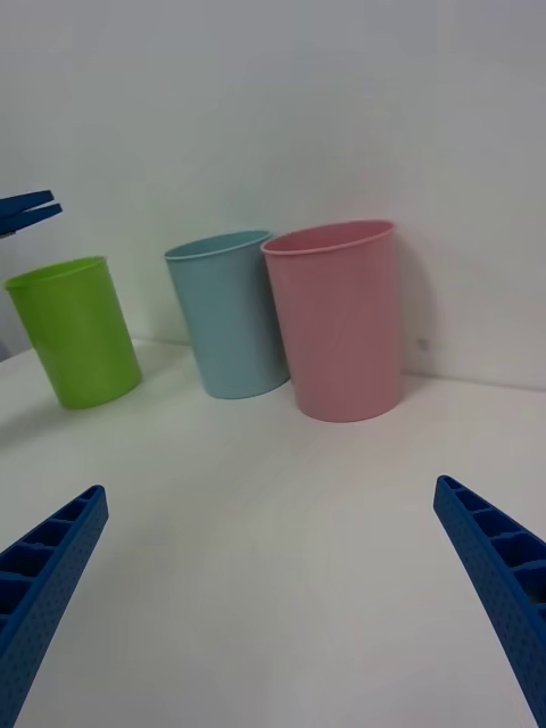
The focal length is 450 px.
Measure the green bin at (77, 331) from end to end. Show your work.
Real span ≈ 25.6 cm
Opposite edges: (53, 266), (99, 405)
Span in pixels = √((99 - 53)² + (405 - 266)²) = 146 px
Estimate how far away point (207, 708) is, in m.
0.304
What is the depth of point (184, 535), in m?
0.439
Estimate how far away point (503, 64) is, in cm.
39.2
